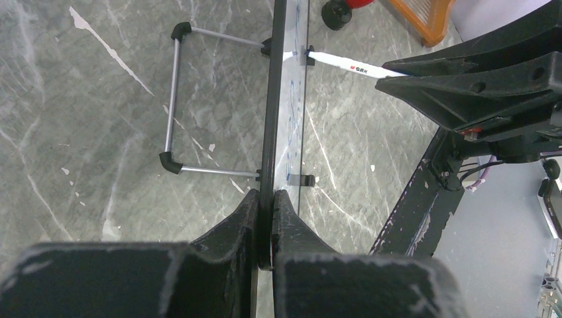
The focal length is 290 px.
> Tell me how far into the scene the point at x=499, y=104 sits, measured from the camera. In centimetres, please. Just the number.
19.8
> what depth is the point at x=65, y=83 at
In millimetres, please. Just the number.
241
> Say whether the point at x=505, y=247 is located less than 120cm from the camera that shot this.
Yes
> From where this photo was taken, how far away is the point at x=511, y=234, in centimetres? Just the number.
61.5
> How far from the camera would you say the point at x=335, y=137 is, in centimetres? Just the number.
39.2
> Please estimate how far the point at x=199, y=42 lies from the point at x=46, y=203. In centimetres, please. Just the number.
20.7
